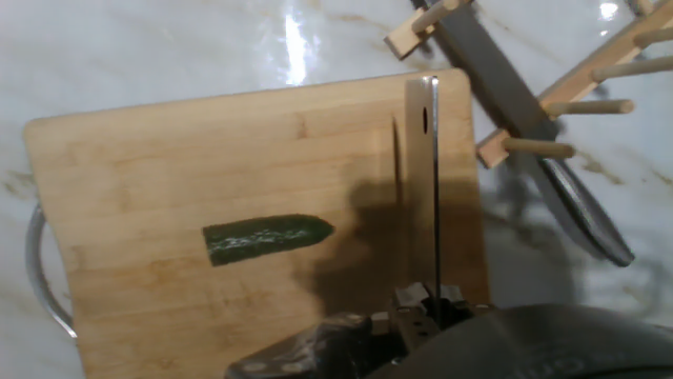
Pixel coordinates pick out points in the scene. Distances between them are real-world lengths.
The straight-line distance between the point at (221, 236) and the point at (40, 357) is 0.198 m.
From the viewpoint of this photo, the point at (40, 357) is 0.393 m away.
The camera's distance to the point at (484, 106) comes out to 0.382 m.
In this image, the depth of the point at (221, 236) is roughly 0.344 m.
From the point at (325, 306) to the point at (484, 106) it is 0.205 m.
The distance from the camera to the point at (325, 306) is 0.384 m.
